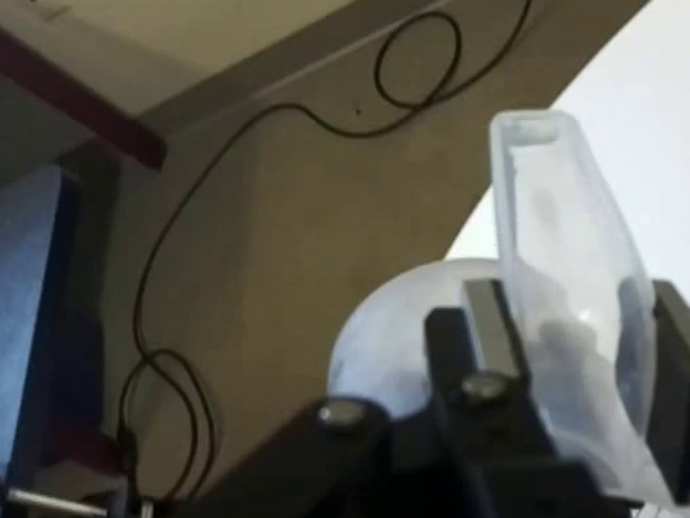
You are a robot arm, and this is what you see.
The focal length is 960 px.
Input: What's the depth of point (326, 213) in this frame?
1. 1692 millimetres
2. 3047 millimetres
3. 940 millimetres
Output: 1
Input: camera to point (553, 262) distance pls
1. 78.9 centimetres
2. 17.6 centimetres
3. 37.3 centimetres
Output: 2
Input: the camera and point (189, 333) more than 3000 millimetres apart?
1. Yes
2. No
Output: 2
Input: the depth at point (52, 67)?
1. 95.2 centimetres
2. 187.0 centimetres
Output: 2
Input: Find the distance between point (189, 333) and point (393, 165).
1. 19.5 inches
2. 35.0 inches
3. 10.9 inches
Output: 1
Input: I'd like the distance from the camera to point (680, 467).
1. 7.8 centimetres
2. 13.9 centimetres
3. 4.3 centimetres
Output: 2
